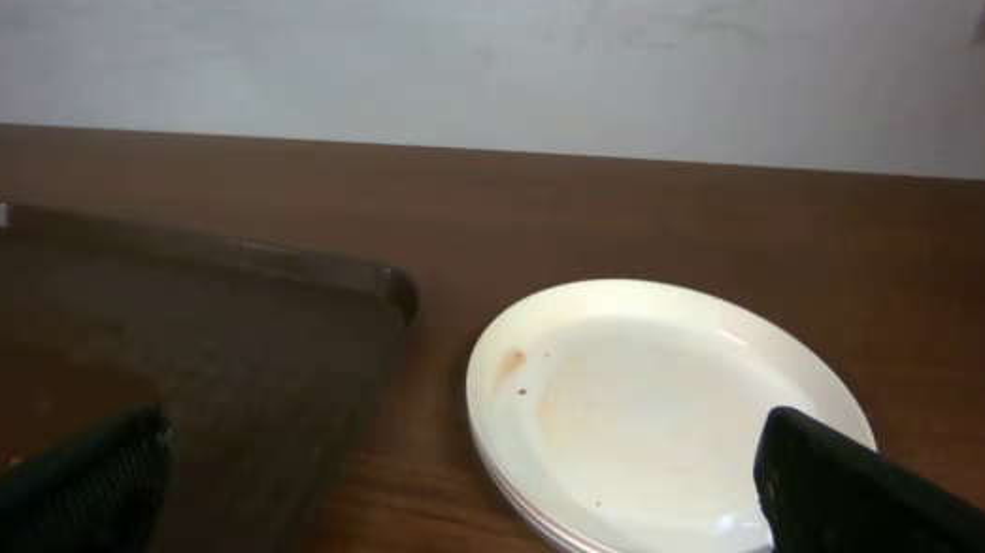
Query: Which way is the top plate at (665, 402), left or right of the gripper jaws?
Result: Right.
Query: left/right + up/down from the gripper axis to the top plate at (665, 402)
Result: 10.5 cm right, 15.1 cm down.
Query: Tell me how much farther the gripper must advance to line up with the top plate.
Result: 17.6 cm.
